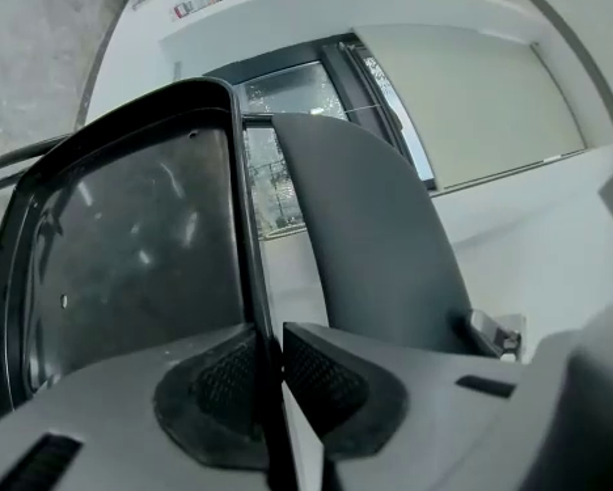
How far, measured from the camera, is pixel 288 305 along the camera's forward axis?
0.37 m

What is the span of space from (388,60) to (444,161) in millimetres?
427

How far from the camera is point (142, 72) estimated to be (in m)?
0.36

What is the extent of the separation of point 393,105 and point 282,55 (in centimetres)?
51.6

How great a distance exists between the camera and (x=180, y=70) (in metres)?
0.48

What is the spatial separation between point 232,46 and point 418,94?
71.2cm

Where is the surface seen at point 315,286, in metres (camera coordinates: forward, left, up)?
(0.370, -0.017, -0.076)

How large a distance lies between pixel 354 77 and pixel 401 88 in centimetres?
20.0

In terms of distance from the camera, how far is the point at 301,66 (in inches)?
27.38

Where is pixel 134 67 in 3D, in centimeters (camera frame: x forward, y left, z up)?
(35.7, 57.6, 61.4)

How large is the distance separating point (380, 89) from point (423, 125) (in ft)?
0.72

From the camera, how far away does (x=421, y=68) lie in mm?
532

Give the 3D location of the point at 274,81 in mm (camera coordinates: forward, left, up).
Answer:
(704, 121, 735)

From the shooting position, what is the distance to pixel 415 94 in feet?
1.75

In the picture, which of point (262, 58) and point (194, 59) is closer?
point (194, 59)

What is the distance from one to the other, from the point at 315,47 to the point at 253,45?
27.3cm

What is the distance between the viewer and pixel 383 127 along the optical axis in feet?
2.02

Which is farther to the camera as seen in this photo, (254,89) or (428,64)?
(254,89)

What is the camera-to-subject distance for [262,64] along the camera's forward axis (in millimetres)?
637

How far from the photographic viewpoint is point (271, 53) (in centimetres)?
58.8
